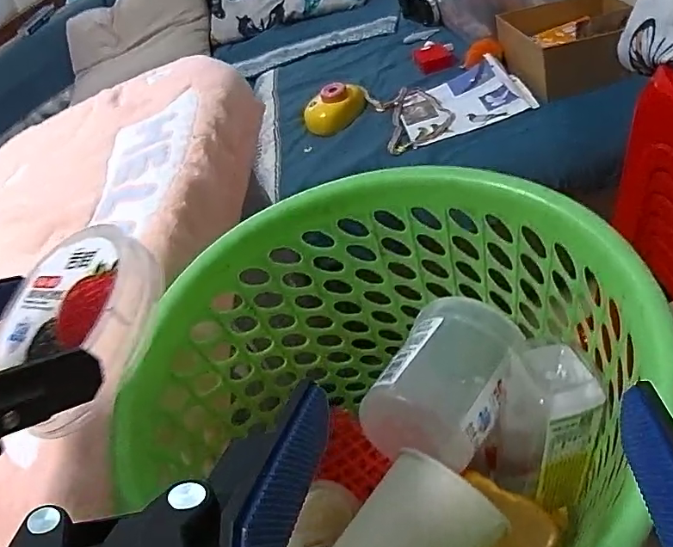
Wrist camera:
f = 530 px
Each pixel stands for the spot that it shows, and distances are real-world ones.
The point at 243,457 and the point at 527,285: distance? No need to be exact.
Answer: About 25 centimeters.
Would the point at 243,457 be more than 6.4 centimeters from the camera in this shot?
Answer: yes
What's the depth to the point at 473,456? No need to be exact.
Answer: Estimated at 29 centimeters.
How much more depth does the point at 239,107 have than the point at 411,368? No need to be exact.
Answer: 24 centimeters farther.
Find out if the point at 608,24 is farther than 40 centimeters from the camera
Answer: yes
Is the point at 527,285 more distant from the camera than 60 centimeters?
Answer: no
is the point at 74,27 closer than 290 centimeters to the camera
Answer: yes
